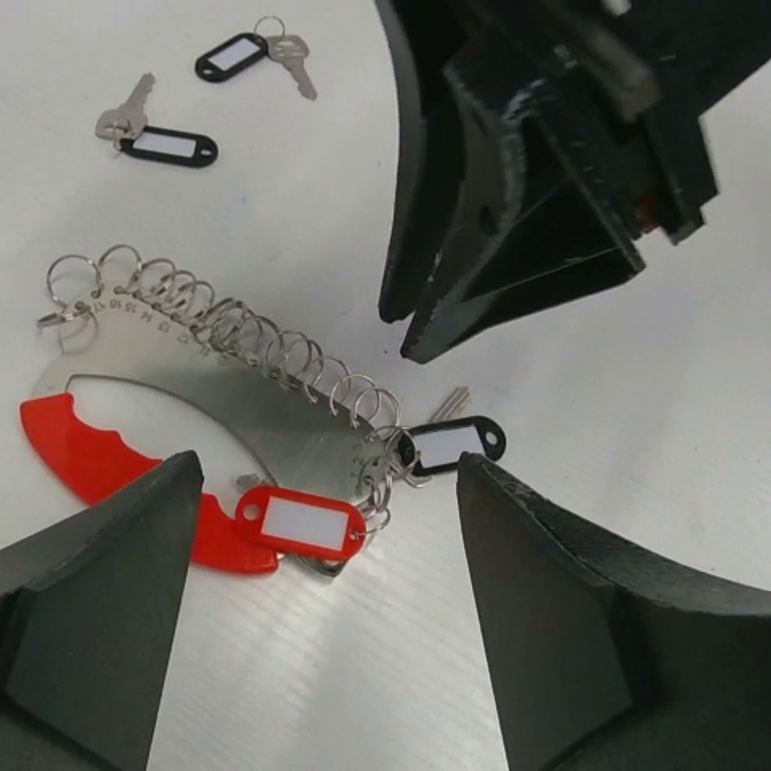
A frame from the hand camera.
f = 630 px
**Is the target, the black-rimmed key tag at (442,442), left or right of where the fingers are?**
right

**Is the target, the black-tagged key at (244,48), left or right of where the fingers are?**
left

**Is the target, the red-tagged key at (285,521), left or right of where the fingers are?**
left

